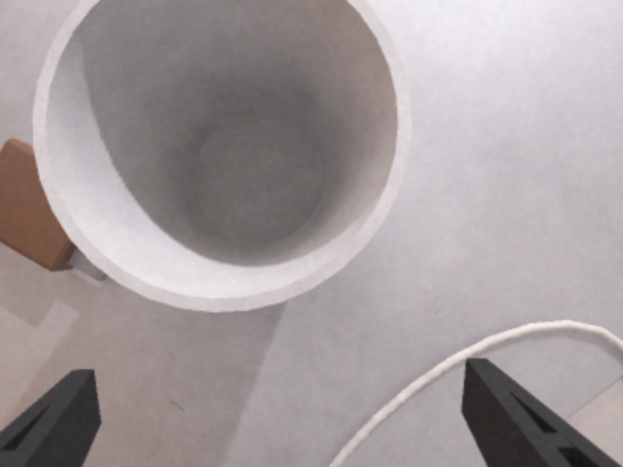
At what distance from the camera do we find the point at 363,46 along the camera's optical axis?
0.119 meters

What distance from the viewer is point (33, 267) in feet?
0.679

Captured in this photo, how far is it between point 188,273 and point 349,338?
0.099 metres

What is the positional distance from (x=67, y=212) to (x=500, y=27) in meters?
0.190

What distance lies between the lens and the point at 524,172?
212mm

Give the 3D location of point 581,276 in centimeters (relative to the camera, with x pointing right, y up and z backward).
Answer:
(11.1, -1.8, -21.1)

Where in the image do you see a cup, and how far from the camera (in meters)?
(221, 123), 0.204 meters

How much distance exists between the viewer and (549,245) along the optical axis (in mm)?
211

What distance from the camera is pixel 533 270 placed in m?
0.211

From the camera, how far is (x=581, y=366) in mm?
210

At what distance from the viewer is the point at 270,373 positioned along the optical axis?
0.681 ft

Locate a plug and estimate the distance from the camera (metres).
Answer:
[24, 213], 0.189 metres

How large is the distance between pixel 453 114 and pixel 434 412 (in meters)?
0.124

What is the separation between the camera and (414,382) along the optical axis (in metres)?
0.206

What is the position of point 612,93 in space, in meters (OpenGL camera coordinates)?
(0.127, 0.059, -0.213)
